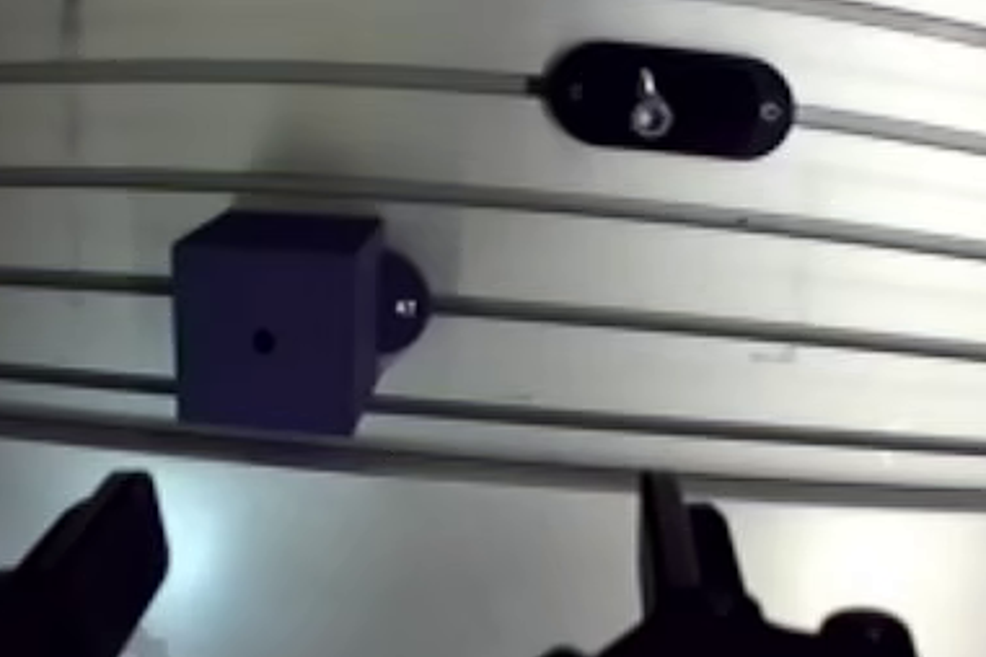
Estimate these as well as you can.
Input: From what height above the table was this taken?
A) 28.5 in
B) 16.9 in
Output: B)
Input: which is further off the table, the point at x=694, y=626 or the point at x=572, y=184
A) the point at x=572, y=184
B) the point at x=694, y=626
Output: B)
